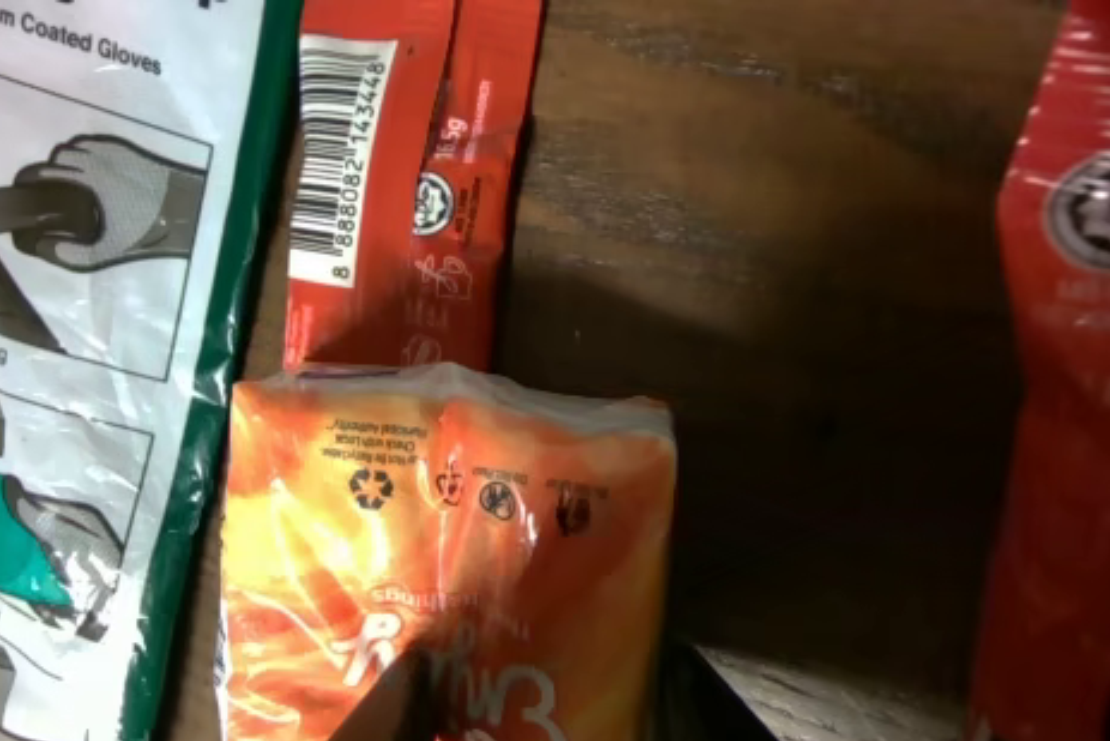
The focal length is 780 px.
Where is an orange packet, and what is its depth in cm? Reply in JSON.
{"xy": [451, 499], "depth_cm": 8.4}
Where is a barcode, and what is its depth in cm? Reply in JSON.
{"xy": [346, 68], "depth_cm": 10.4}
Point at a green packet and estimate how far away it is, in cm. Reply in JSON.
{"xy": [25, 142], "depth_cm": 11.8}
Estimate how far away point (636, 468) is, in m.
0.080
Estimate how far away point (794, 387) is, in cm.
9.4
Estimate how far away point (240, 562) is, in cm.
9.0
